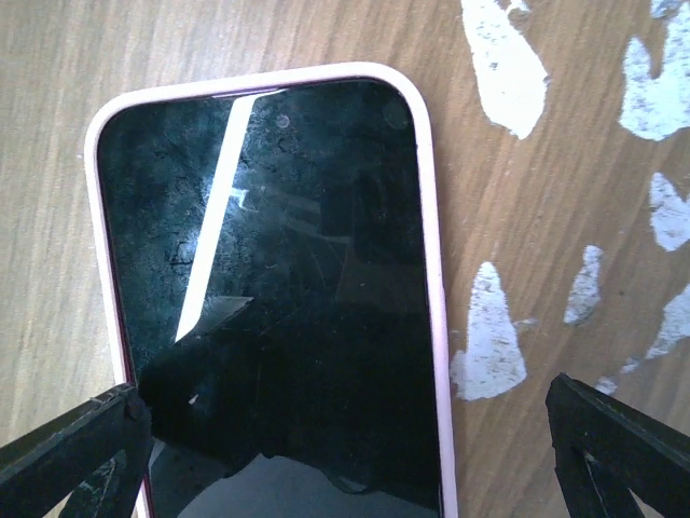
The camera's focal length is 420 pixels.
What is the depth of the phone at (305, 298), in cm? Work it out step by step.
True size ≈ 8.1 cm
Edges: (107, 316), (442, 286)
Size in pixels = sqrt((442 - 107)^2 + (316 - 286)^2) = 336 px
Distance = focal length * true size / size in pixels = 420 * 8.1 / 336 = 10.1 cm
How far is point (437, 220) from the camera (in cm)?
9.5
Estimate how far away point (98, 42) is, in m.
0.099
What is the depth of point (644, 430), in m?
0.071
